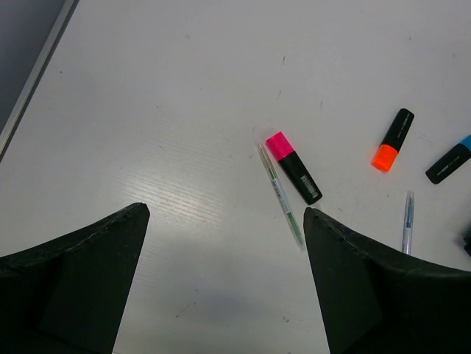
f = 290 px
**Question:** Find the depth of the grey-green pen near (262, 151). I need it in cm. Format: JSON
**Answer:** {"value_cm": 39}

**Question:** What forward distance along the gripper's pointing direction separates the fingertips from the orange highlighter? I need it in cm. Format: JSON
**Answer:** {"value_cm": 20}

**Question:** Should the TCP slide left or right to align with the orange highlighter? Format: JSON
**Answer:** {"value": "right"}

**Question:** Horizontal alignment with the grey-green pen requires moving which way, left or right? Format: JSON
**Answer:** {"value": "right"}

